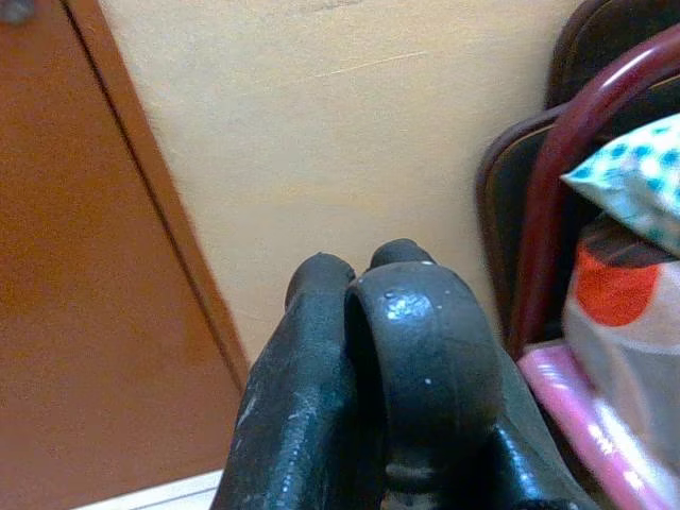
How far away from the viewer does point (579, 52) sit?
530mm

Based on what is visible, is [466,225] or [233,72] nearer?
[233,72]

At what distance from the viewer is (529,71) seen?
0.56 metres

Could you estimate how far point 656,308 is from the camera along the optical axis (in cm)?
41.7

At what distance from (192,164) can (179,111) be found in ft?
0.23

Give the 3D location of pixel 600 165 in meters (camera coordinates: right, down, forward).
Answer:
(0.273, -0.085, 0.453)

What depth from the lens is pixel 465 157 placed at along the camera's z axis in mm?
606

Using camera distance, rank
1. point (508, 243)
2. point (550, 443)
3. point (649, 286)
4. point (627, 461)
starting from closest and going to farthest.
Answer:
point (550, 443) → point (649, 286) → point (627, 461) → point (508, 243)

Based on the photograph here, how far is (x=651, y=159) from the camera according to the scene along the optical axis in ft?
1.33

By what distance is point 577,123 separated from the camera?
47.6cm

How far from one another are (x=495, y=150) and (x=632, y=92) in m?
0.16

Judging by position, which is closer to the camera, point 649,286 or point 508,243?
point 649,286

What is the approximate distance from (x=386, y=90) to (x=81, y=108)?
1.223 ft

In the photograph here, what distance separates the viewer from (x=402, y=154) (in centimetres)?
59.5

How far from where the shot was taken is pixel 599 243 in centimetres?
48.0

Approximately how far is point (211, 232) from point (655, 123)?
548 mm

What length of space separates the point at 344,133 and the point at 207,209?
0.722 feet

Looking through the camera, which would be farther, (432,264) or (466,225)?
(466,225)

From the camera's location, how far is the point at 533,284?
58.3 cm

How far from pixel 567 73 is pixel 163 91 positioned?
1.645 ft

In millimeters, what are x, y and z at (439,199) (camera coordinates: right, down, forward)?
(144, -70, 636)

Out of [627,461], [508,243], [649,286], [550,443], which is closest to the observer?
[550,443]

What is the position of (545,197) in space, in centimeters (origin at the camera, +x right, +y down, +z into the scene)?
(24.2, -5.9, 51.3)
